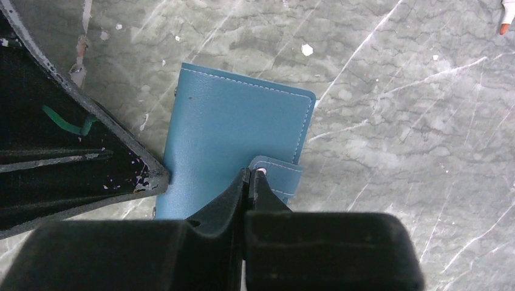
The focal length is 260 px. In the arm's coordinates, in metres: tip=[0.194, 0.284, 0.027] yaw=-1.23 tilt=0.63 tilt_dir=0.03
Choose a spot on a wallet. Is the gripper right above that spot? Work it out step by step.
Wallet: pixel (242, 115)
Where the gripper would land: (245, 162)
Gap right in the picture: about -0.004 m
Gap up in the picture: about 0.034 m
Picture right, in the arm's axes = (cos(yaw), sin(yaw)) = (cos(-1.23), sin(-1.23)) = (0.334, -0.942)
Picture up, in the arm's axes = (-sin(yaw), cos(yaw)) = (0.942, 0.334)
Move = gap right * picture right + gap up * picture up = -0.004 * (0.334, -0.942) + 0.034 * (0.942, 0.334) = (0.031, 0.015) m
Goal = tip + move = (0.194, 0.284) + (0.031, 0.015) = (0.225, 0.299) m
Distance to move = sqrt(0.031^2 + 0.015^2) = 0.034 m
Lined up (within 0.02 m)? 0.034 >= 0.02, so no
